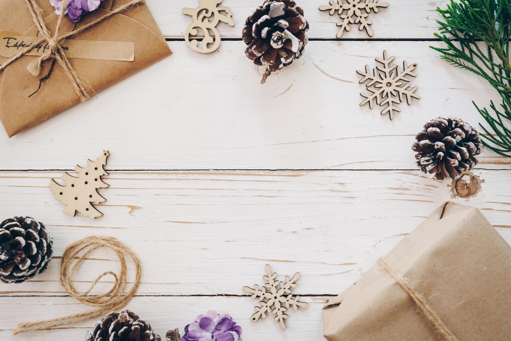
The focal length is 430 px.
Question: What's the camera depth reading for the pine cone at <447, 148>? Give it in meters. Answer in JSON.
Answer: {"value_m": 0.288}

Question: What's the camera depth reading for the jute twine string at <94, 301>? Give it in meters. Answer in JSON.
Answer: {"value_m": 0.310}

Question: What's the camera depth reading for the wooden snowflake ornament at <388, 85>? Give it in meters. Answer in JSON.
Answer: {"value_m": 0.320}

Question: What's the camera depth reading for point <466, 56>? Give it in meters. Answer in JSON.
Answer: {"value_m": 0.313}

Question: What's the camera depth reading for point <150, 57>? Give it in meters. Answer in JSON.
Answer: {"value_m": 0.315}

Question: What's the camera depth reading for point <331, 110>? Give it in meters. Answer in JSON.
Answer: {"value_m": 0.321}

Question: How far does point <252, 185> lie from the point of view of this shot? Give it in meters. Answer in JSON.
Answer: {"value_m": 0.318}

